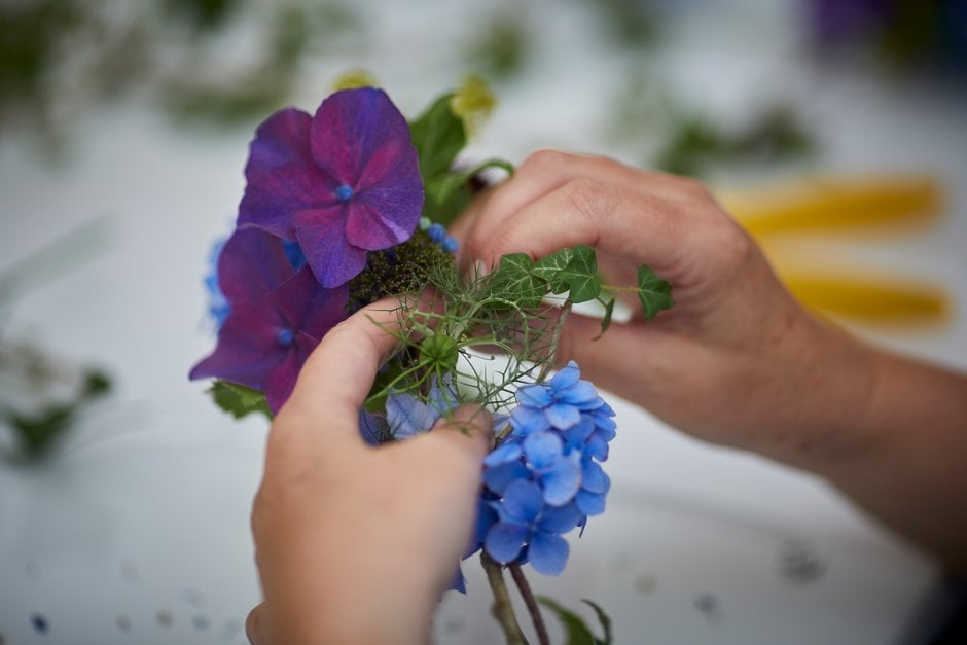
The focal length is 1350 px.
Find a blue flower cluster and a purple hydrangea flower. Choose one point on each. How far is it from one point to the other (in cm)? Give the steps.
Blue flower cluster: at (545, 472), depth ~ 40.7 cm
Purple hydrangea flower: at (335, 182), depth ~ 46.4 cm
Difference across the image ~ 11.6 cm
Depth difference = 46.4 - 40.7 = 5.7 cm
Straight-line distance = sqrt(difference across the image**2 + depth difference**2) = sqrt(11.6**2 + 5.7**2) = 12.9 cm
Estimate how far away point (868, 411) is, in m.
0.59
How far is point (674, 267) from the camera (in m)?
0.51
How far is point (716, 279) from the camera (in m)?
0.52
